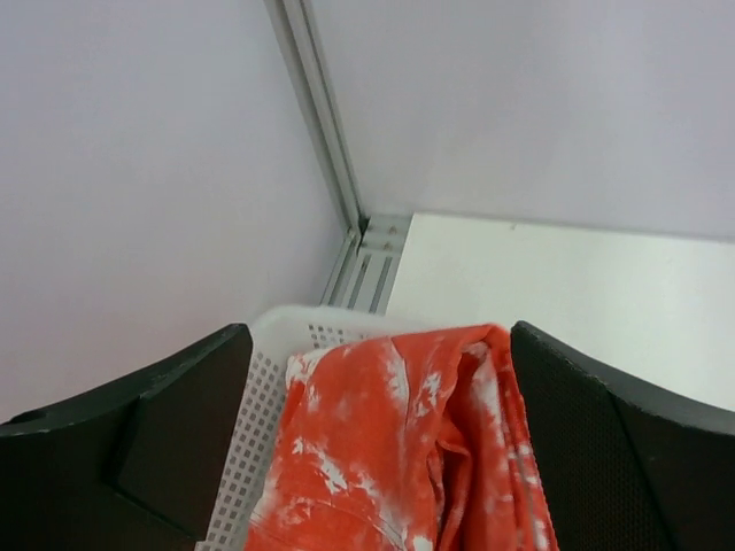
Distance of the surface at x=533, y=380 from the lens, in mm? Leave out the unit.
126
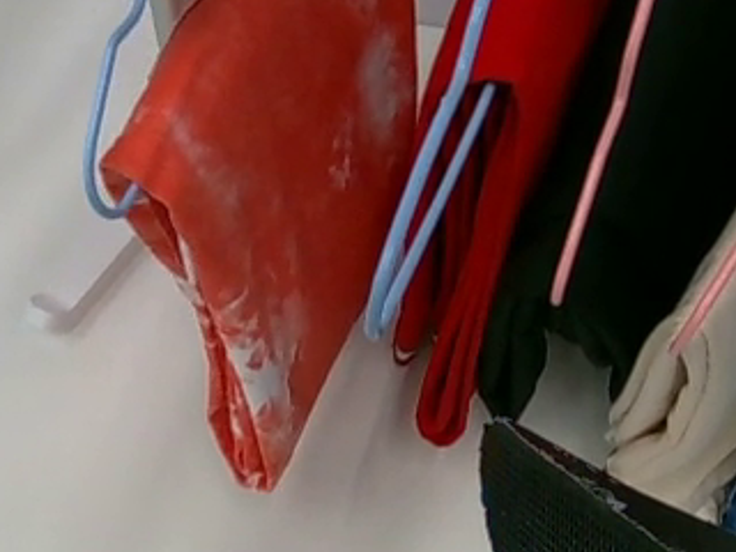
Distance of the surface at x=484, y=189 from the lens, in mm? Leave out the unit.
381
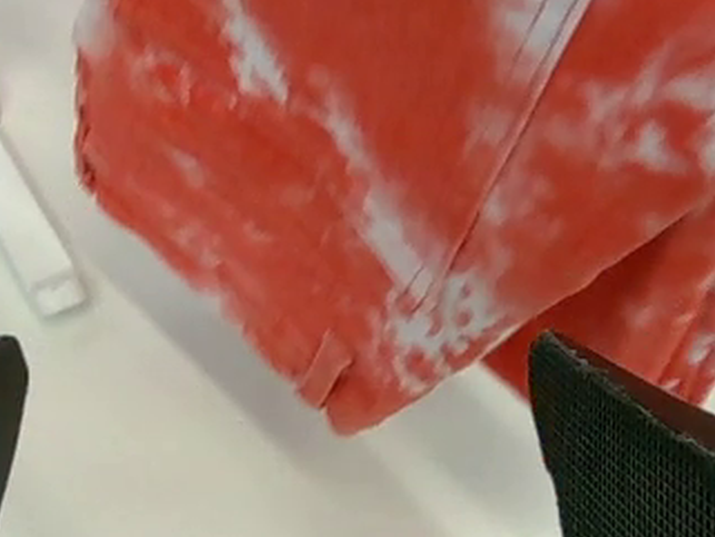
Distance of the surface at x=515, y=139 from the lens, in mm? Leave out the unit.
220
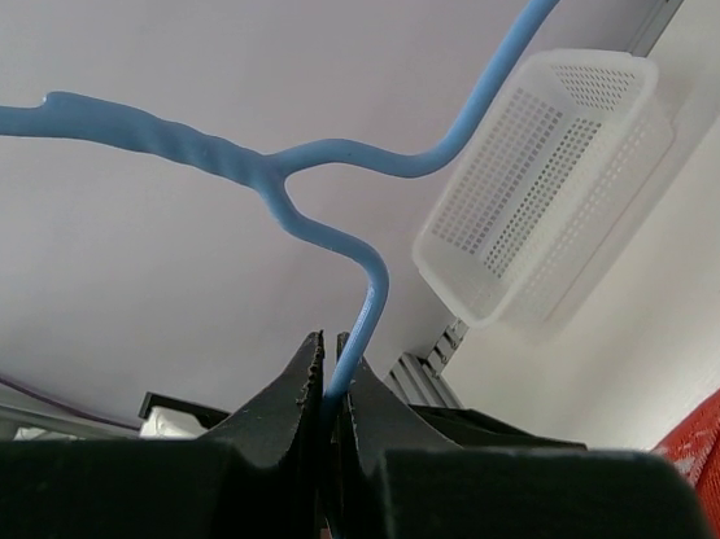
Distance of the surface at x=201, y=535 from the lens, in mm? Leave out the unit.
30
